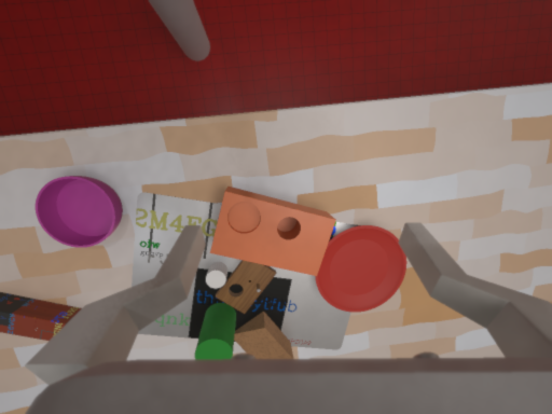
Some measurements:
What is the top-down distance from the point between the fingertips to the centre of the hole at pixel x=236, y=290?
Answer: 0.170 m
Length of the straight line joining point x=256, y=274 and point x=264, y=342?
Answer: 0.103 m
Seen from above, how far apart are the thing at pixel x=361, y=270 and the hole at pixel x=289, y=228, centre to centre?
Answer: 0.140 m
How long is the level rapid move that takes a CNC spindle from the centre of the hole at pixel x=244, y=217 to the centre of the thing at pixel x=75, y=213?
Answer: 0.198 m
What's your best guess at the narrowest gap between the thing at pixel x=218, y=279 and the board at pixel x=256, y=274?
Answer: 0.005 m
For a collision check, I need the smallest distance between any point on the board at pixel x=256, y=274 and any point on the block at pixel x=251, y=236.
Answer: 0.005 m
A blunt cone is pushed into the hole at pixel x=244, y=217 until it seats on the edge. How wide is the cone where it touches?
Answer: 0.041 m
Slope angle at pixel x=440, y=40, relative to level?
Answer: 0°
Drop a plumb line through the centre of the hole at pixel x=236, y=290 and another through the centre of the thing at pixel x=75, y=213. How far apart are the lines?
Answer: 0.221 m
